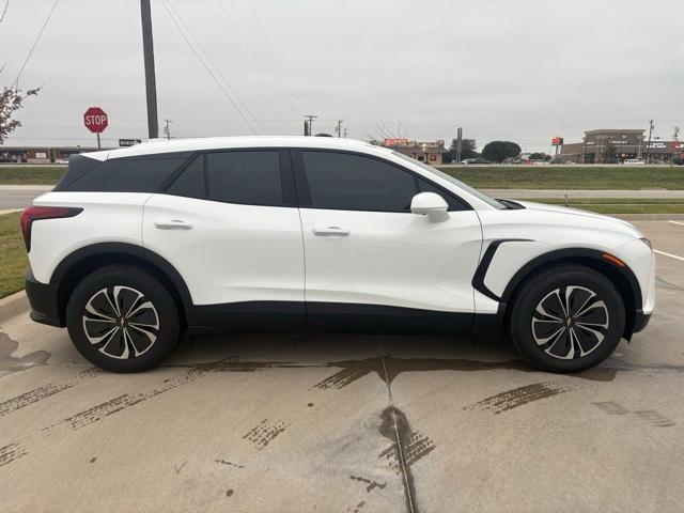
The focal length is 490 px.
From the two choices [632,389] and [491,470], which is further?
[632,389]

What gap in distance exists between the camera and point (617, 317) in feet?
11.0

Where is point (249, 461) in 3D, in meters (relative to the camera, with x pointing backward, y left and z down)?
(-2.54, 0.48, 1.06)

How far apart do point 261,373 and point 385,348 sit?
3.38 ft

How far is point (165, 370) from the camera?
3629 mm

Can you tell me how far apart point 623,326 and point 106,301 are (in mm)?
3615

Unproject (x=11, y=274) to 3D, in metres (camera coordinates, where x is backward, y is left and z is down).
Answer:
(-5.80, 3.91, 0.21)

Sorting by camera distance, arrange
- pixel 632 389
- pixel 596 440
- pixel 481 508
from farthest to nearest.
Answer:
pixel 632 389
pixel 596 440
pixel 481 508

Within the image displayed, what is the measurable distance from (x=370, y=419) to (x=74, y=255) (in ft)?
7.57

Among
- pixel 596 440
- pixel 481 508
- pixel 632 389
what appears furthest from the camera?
pixel 632 389

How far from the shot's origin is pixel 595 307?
3344mm

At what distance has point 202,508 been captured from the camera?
2209mm

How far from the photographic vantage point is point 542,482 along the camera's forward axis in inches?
92.6

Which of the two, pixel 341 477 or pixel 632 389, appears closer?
pixel 341 477

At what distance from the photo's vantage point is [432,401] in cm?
313

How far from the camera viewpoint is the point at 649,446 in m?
2.62

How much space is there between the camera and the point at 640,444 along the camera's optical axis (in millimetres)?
2645

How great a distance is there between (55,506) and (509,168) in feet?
167

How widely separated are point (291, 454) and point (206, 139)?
7.80 ft

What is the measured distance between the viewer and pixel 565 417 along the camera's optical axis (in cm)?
292

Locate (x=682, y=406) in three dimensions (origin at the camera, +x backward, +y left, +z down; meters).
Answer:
(-3.04, -2.11, 0.93)

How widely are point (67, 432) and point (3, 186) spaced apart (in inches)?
1323

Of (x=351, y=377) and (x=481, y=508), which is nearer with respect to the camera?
(x=481, y=508)
